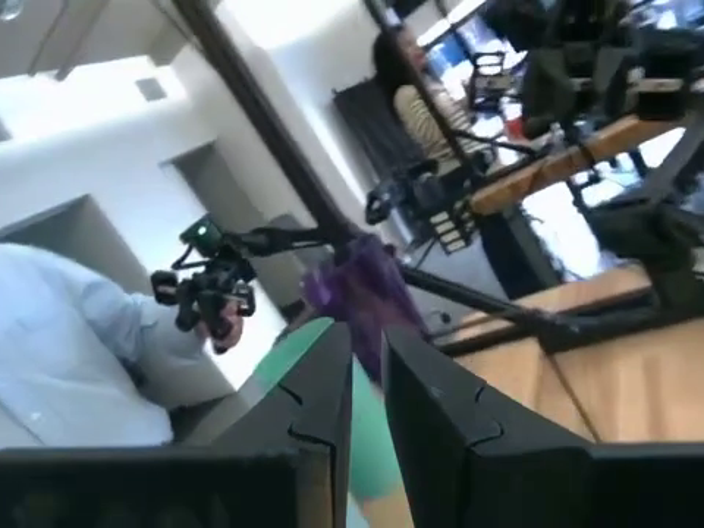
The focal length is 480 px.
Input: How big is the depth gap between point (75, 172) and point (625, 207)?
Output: 3.33 m
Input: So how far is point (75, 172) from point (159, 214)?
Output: 0.78 m
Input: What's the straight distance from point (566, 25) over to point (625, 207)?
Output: 0.23 m
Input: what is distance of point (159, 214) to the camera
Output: 4.37 m
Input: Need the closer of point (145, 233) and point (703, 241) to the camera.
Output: point (703, 241)
